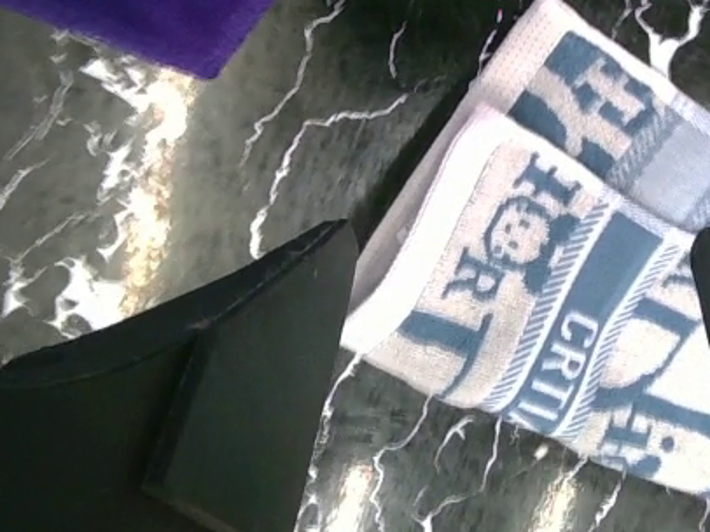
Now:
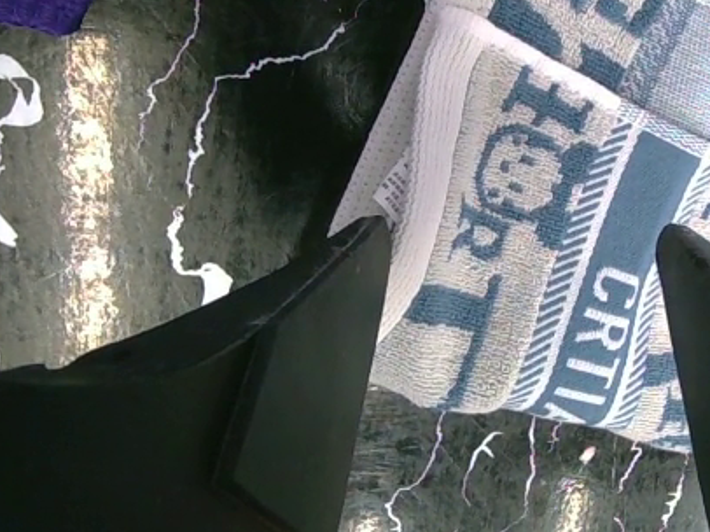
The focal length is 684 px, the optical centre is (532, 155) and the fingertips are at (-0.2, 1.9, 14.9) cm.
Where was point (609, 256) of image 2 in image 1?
[577, 304]
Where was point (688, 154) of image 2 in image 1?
[652, 234]
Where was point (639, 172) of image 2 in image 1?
[609, 243]
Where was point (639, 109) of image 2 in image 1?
[617, 194]
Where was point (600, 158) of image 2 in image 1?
[580, 228]
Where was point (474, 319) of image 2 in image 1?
[468, 348]
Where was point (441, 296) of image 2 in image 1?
[441, 327]
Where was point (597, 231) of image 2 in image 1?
[569, 285]
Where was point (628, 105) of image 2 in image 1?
[609, 190]
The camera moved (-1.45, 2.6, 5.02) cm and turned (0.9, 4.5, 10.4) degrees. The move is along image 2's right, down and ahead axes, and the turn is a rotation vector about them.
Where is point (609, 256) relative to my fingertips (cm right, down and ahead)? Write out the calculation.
Same point in image 1: (577, 304)
Lens distortion: small
Without the rotation = (577, 304) rotated by (-0.9, -4.5, -10.4) degrees = (551, 309)
Disparity in x = 551 - 609 = -58 px
Pixels from centre = 551 - 532 = 19 px
Depth = (focal length * move right - pixels from centre * move ahead) / disparity = (684 * (-1.45) - 19 * 5.02) / (-58) = (-991.8 - 95.38) / (-58) = -1087.18 / (-58) = 18.7 cm
Right of the camera = (x - centre x) * depth / focal length = (609 - 532) * 18.7 / 684 = 2.1 cm
Down from the camera = (y - centre y) * depth / focal length = (256 - 155) * 18.7 / 684 = 2.8 cm
Offset = (right, down, depth) - fingertips = (2.1, 2.8, 18.7) - (-0.2, 1.9, 14.9) = (2.3, 0.9, 3.8) cm
Would closing now pinch that exact spot? no
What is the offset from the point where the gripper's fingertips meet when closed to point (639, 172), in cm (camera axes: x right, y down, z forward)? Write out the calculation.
Same point in image 1: (609, 243)
Lens distortion: small
Without the rotation = (609, 243) rotated by (-0.9, -4.5, -10.4) degrees = (571, 243)
Disparity in y = 243 - 172 = 71 px
Pixels from centre = 243 - 155 = 88 px
Depth = (focal length * move down - pixels from centre * move ahead) / disparity = (684 * 2.6 - 88 * 5.02) / 71 = (1778.4 - 441.76) / 71 = 1336.64 / 71 = 18.8 cm
Right of the camera = (x - centre x) * depth / focal length = (639 - 532) * 18.8 / 684 = 2.9 cm
Down from the camera = (y - centre y) * depth / focal length = (172 - 155) * 18.8 / 684 = 0.5 cm
Offset = (right, down, depth) - fingertips = (2.9, 0.5, 18.8) - (-0.2, 1.9, 14.9) = (3.1, -1.4, 3.9) cm
Would closing now pinch that exact spot? no
